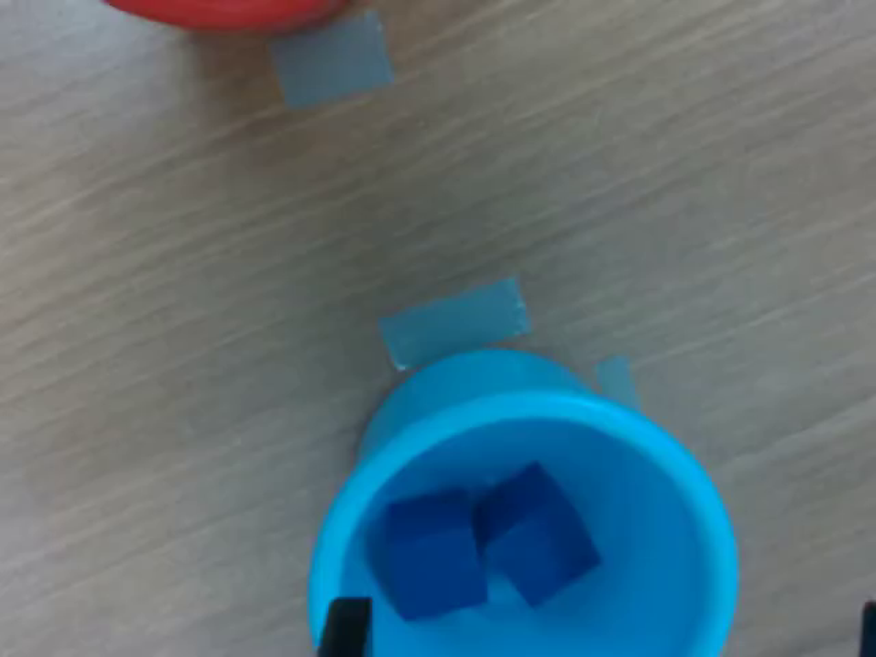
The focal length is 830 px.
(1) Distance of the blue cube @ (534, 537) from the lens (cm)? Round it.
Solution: 24cm.
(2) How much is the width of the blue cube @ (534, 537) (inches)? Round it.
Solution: 1in.
